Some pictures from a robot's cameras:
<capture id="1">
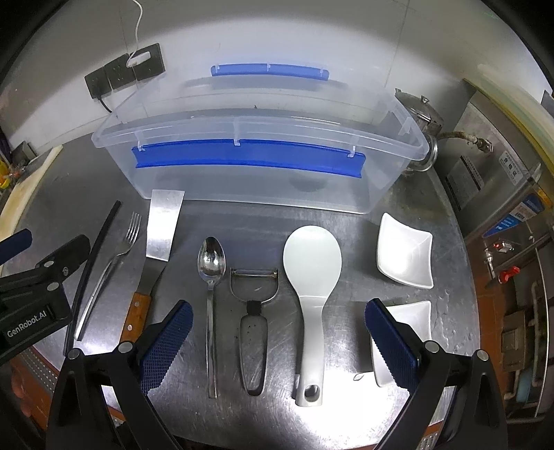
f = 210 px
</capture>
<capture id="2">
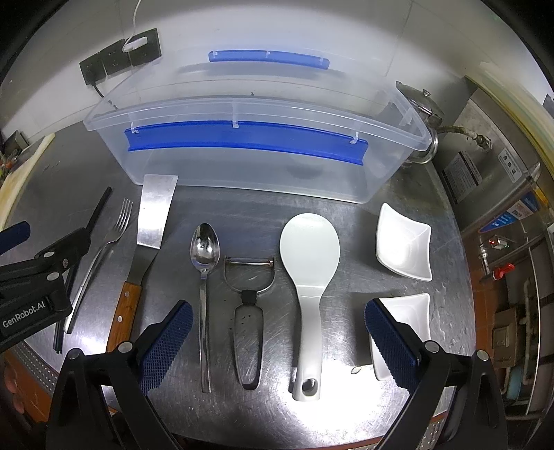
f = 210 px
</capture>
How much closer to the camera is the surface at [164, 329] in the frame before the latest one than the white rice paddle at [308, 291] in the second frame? 13.3 cm
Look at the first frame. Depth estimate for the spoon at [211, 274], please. ~23.6 cm
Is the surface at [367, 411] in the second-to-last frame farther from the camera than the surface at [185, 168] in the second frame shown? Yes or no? no
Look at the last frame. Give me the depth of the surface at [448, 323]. ~18.9 cm
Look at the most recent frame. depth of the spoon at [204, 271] ~22.4 cm
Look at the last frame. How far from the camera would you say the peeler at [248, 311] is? ~20.7 cm
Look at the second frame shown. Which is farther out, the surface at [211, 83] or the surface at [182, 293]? the surface at [211, 83]
